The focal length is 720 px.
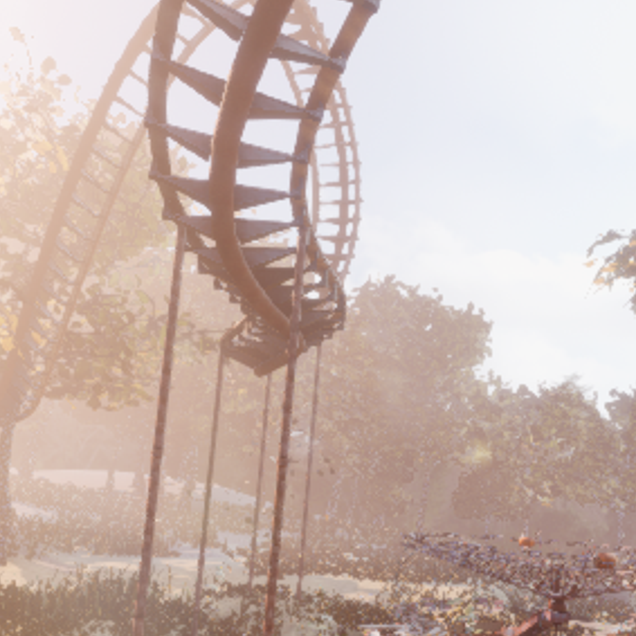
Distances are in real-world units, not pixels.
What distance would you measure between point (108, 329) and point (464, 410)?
50.5 metres

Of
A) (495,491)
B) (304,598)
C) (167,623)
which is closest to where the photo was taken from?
(167,623)

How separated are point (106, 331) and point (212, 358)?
4784cm

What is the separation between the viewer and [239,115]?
9.38 m

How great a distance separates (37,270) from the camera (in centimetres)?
2597

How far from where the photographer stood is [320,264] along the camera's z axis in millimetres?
13892

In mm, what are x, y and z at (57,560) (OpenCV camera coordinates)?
(-12652, 12007, 34505)

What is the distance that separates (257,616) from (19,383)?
44.1 ft

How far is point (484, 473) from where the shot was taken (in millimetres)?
63134

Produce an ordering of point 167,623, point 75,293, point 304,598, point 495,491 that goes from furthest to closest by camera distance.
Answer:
1. point 495,491
2. point 304,598
3. point 75,293
4. point 167,623

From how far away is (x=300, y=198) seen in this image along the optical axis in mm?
11212

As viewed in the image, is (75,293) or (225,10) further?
(75,293)

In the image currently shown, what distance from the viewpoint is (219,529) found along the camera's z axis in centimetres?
6735

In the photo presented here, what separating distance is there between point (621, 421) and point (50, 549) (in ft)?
192

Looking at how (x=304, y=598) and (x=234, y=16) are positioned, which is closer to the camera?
(x=234, y=16)

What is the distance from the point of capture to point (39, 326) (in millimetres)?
27395

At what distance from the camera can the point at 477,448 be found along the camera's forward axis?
7697 centimetres

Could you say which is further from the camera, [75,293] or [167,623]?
[75,293]

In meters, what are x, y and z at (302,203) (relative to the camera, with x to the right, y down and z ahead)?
(-0.22, -1.74, 11.89)

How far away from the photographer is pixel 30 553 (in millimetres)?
33786

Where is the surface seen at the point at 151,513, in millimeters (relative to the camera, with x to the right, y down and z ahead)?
(-2690, 3245, 11552)

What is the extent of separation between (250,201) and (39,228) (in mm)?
29222

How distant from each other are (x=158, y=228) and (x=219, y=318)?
46.9 metres
